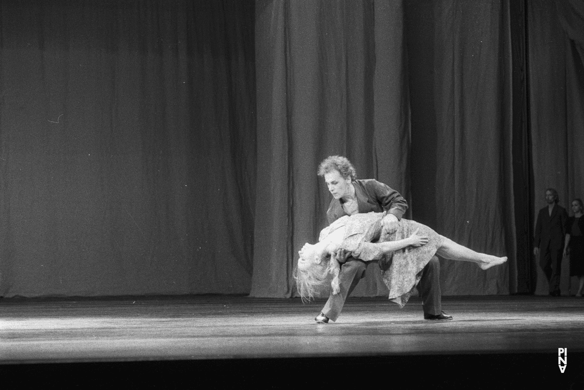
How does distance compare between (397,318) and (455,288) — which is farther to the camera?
(455,288)

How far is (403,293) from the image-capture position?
741cm

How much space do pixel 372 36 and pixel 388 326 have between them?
6233 millimetres

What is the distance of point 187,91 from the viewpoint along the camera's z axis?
14109mm

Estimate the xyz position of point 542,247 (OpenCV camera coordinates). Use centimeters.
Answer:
(224, 47, 1376)

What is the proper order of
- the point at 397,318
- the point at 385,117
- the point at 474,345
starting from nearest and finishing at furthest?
the point at 474,345, the point at 397,318, the point at 385,117

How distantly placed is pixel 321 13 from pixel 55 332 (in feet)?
21.5

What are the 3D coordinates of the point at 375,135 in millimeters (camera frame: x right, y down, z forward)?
(706, -508, 13094)

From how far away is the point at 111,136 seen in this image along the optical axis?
1391 centimetres

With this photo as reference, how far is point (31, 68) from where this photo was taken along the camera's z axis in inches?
543

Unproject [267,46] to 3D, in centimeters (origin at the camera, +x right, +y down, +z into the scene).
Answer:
(-21, -127, 1322)

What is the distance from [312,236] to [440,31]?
227 centimetres

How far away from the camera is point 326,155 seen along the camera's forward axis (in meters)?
13.0

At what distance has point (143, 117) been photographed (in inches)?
551

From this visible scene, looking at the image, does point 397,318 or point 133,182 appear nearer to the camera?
point 397,318

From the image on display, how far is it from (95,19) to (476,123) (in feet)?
11.7

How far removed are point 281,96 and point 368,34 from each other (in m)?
0.95

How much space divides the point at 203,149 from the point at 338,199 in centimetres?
651

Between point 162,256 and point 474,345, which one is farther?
point 162,256

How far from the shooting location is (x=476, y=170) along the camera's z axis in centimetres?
1359

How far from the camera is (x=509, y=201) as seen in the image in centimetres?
1378

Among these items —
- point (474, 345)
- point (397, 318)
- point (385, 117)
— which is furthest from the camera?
point (385, 117)

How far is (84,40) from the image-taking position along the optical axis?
13906 mm
